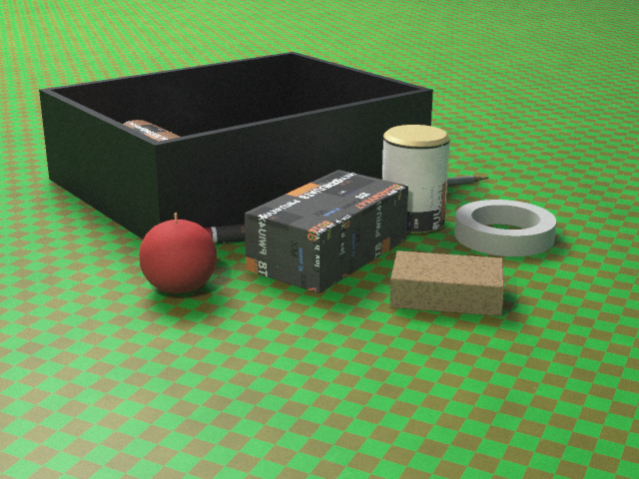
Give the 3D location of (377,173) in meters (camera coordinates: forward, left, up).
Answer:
(1.165, -0.074, 0.084)

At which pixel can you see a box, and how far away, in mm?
[325, 230], 890 mm

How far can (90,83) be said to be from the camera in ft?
3.94

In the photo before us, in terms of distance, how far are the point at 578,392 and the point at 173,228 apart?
0.40 m

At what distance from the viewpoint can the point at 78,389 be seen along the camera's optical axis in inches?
29.28

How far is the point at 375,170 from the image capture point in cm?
116.2

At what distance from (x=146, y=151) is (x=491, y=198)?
0.44 m

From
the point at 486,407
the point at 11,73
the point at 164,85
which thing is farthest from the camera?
the point at 11,73

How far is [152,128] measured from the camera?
44.45 inches

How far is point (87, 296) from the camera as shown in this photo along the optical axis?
898 mm

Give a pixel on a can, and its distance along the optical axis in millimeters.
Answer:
(419, 172), 1014 millimeters

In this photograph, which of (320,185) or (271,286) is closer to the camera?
(271,286)

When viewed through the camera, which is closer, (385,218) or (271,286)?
(271,286)

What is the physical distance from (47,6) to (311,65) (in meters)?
1.45

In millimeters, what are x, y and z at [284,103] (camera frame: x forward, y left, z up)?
(1404, 54, 207)

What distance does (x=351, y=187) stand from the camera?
3.287 ft

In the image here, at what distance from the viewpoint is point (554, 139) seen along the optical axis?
139.8 centimetres

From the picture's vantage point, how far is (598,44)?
2087 millimetres

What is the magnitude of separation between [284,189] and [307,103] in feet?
1.11
